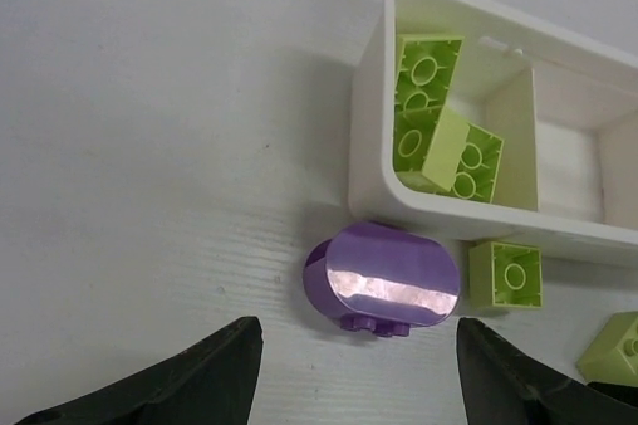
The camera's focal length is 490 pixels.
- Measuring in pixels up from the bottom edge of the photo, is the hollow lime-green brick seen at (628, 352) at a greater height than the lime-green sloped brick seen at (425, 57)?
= no
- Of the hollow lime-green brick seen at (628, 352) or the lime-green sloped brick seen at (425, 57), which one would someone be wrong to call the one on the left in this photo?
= the hollow lime-green brick
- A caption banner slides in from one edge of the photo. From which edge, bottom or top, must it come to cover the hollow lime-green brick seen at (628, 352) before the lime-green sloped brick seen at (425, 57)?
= bottom
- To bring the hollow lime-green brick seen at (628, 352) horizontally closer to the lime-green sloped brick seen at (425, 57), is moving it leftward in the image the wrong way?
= no
